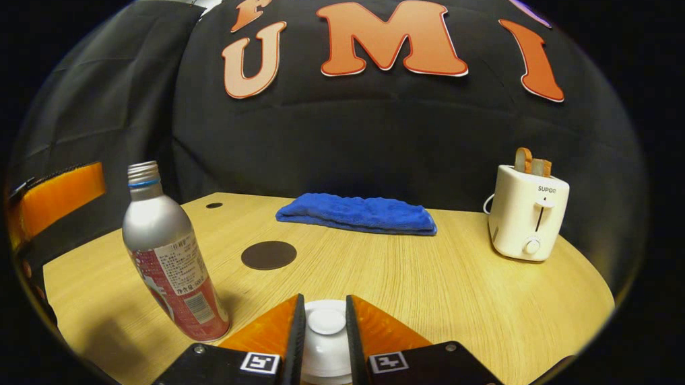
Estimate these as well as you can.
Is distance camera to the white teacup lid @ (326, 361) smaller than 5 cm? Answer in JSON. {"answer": false}
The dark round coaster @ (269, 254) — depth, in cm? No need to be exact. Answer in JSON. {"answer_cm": 33}
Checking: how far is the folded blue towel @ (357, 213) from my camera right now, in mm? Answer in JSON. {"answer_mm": 462}
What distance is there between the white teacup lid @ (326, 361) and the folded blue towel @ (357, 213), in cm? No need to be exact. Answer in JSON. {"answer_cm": 38}
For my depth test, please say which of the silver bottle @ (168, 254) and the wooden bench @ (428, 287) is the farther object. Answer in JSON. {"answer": "wooden bench"}
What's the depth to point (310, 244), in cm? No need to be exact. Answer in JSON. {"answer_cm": 38}
